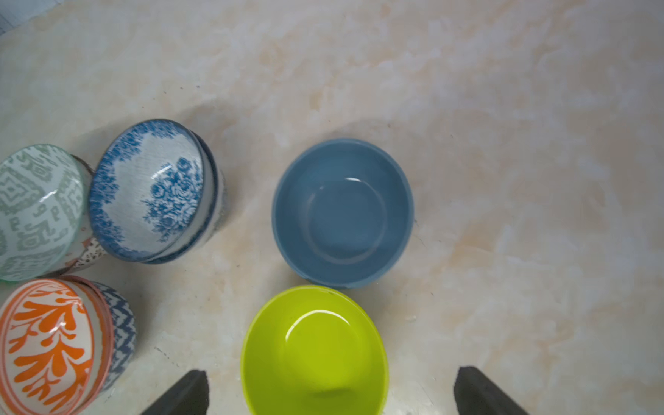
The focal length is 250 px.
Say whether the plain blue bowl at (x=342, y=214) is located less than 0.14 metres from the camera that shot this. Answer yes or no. No
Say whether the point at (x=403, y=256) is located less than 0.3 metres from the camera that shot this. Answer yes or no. Yes
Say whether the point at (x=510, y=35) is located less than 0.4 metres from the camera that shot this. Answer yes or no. Yes
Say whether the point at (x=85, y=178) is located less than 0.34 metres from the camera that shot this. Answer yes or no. Yes
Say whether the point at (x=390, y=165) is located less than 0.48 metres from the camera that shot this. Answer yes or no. Yes
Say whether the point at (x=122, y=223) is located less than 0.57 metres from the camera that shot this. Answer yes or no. Yes
